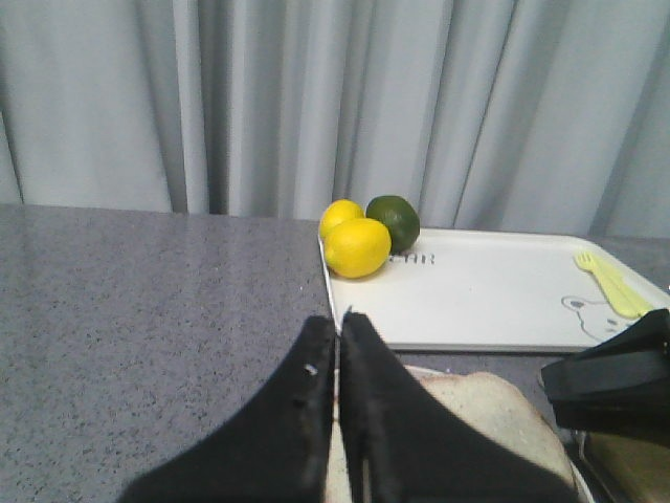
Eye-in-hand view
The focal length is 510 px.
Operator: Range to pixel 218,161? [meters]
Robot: Depth: 0.74 metres.
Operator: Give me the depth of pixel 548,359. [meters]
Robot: The camera is 0.46 metres from pixel 548,359.
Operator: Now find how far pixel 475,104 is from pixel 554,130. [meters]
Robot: Estimated: 0.14 metres.
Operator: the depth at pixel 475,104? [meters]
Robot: The camera is 0.70 metres from pixel 475,104.
